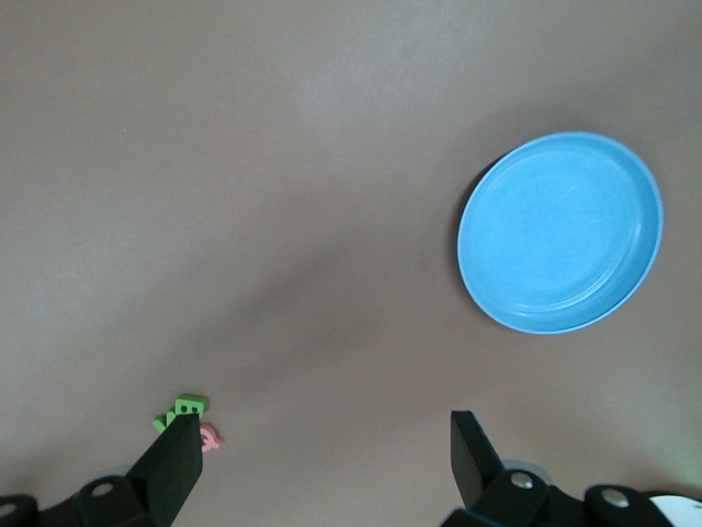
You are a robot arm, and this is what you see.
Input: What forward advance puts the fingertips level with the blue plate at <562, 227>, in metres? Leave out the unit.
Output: 0.262
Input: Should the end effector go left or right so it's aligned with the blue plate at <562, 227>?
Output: right
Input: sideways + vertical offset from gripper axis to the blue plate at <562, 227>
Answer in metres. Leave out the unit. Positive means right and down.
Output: 0.220, -0.067
